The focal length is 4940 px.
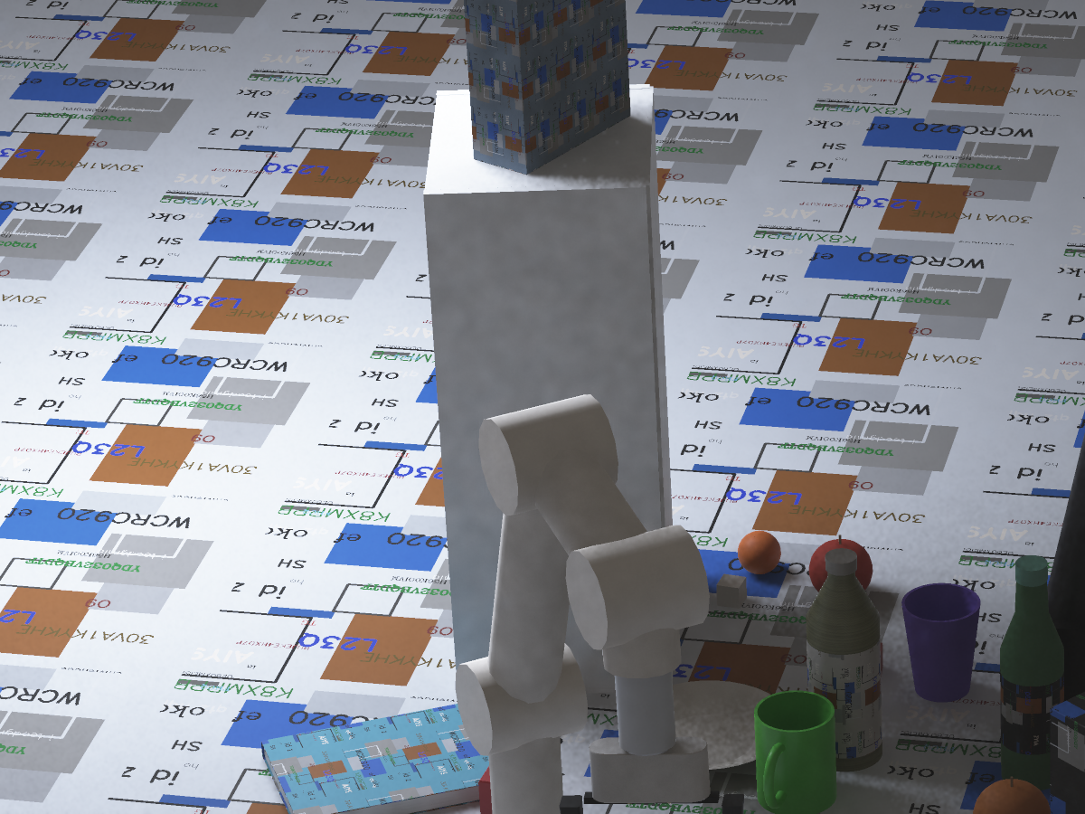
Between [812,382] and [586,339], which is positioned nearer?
[586,339]

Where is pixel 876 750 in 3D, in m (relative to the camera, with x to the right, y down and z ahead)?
(0.320, 0.329, 4.738)

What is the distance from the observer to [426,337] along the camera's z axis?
559.9cm

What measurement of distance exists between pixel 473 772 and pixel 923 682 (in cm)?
45.8

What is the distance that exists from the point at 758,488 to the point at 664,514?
0.460 meters

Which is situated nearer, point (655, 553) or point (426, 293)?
point (655, 553)

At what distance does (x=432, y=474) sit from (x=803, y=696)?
2.455 feet

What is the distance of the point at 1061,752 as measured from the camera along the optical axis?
14.541 ft

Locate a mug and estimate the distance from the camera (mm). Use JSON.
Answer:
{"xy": [796, 752], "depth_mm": 4633}

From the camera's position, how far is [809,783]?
4651 mm

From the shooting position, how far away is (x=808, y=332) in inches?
218.97

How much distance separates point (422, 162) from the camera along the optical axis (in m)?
6.022

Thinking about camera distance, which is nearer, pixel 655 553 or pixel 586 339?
pixel 655 553

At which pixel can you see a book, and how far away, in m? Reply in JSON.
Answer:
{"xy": [378, 765], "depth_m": 4.751}

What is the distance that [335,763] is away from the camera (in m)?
4.758

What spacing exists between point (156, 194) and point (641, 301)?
1.418 metres

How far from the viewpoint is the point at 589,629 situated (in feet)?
13.763

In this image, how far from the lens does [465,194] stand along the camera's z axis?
15.218 ft

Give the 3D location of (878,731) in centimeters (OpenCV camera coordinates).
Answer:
(32.2, 31.0, 473.2)
